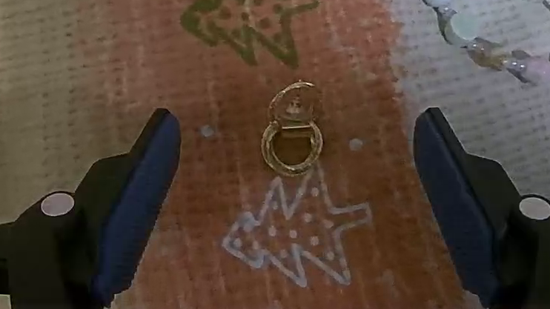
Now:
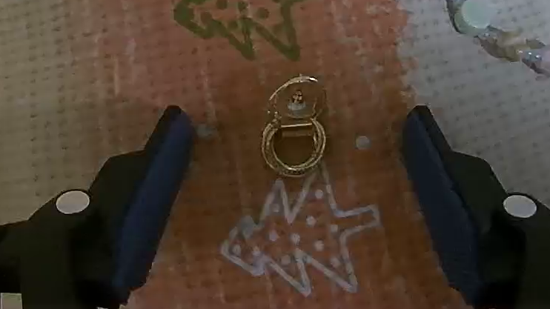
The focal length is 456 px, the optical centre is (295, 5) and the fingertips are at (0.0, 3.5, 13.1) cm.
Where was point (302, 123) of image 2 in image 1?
[300, 125]
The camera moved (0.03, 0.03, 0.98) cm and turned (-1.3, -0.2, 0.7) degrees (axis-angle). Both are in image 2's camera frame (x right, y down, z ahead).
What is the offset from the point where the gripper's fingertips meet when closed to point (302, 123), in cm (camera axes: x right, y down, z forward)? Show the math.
In image 1: (300, 125)
Lens distortion: small
With the camera's turn undone = (300, 125) rotated by (1.3, 0.2, -0.7) degrees = (303, 114)
Parallax in y = 114 - 123 = -9 px, too small to triangulate
Estimated depth ~ 12.2 cm
Right of the camera = (x - centre x) * depth / focal length = (302 - 295) * 12.2 / 456 = 0.2 cm
Down from the camera = (y - centre y) * depth / focal length = (123 - 5) * 12.2 / 456 = 3.2 cm
Offset = (right, down, depth) - fingertips = (0.2, 3.2, 12.2) - (0.0, 3.5, 13.1) = (0.2, -0.3, -0.9) cm
Is that point where the fingertips would close? yes
